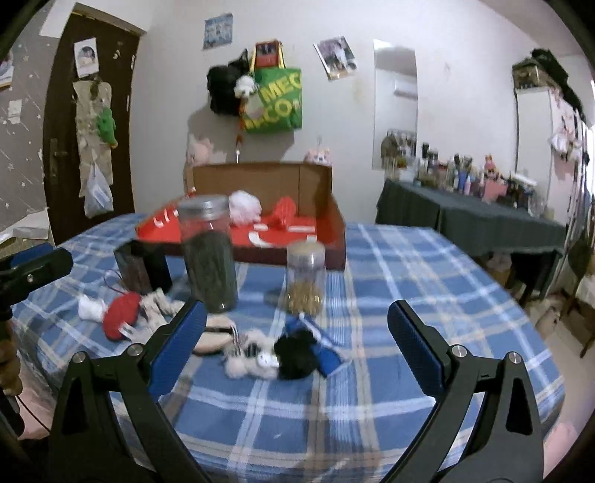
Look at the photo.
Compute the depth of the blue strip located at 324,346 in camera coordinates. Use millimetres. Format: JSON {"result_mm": 190}
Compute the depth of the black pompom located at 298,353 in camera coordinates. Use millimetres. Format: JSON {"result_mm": 169}
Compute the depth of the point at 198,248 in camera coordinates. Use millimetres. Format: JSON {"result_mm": 215}
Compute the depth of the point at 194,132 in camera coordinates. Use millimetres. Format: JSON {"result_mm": 1303}
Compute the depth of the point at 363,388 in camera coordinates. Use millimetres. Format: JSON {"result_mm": 155}
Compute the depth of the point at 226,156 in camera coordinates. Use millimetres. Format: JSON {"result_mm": 1358}
